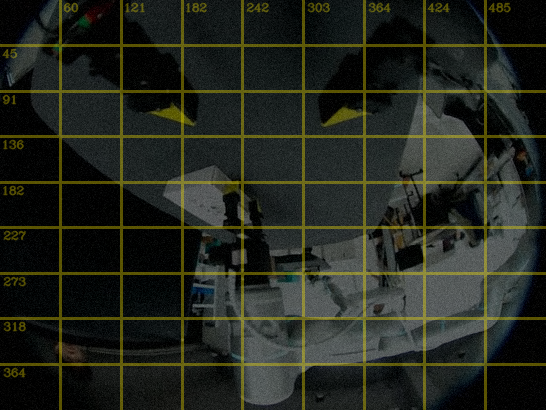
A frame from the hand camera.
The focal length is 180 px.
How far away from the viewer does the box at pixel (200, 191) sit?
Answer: 335 millimetres
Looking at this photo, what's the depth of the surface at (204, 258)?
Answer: 3274 millimetres
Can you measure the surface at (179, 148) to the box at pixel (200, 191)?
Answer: 94 millimetres
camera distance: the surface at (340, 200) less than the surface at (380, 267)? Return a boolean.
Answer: true
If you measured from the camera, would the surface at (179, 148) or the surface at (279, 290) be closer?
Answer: the surface at (279, 290)
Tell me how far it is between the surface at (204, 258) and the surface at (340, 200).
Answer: 3399 millimetres
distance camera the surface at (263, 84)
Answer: 193 millimetres
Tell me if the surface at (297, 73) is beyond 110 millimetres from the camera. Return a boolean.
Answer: true
